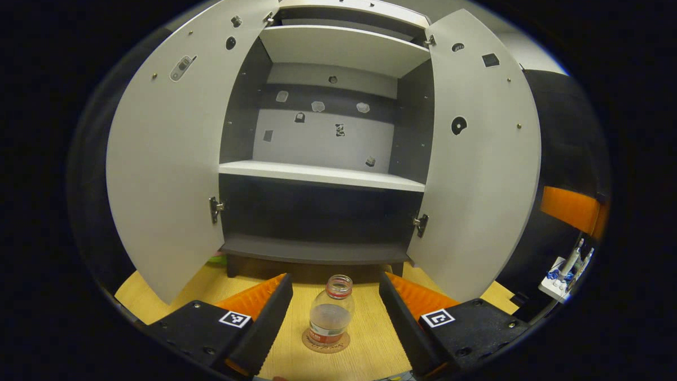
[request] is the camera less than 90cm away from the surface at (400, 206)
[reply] Yep
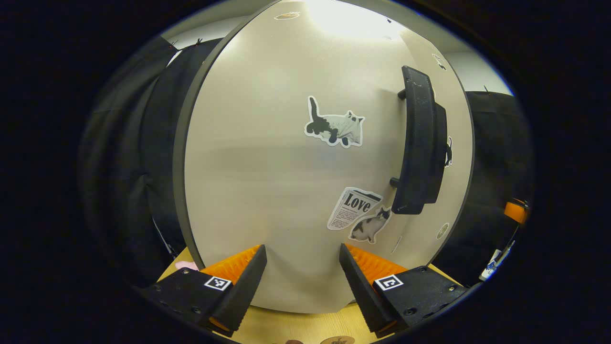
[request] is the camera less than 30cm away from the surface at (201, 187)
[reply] Yep
